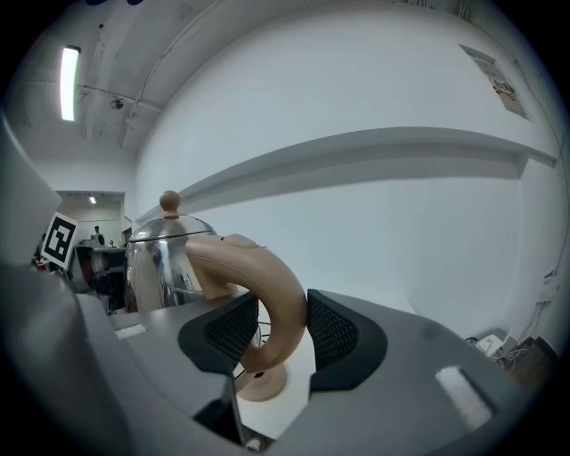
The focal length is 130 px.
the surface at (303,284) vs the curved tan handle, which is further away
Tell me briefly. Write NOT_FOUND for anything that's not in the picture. The surface at (303,284) is farther.
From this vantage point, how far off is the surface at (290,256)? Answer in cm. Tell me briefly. Estimated at 64.0 cm.
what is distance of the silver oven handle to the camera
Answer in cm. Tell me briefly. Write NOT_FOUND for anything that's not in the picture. NOT_FOUND
